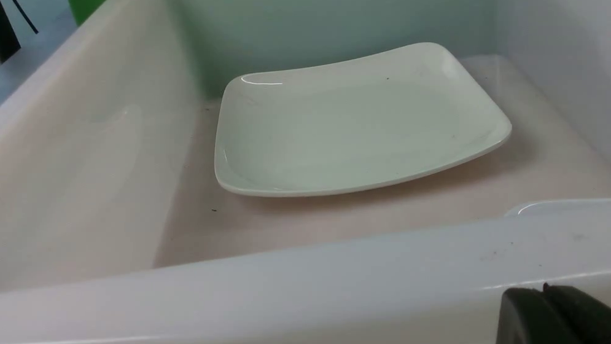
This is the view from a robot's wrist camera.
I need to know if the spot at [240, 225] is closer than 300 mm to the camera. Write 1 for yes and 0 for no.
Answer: 0
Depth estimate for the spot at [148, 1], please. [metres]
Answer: about 0.509 m
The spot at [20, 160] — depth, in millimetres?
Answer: about 270 mm
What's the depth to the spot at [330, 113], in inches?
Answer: about 20.9 in
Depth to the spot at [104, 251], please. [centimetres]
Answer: about 32.9 cm
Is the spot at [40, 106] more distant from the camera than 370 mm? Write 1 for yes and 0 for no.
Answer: 0
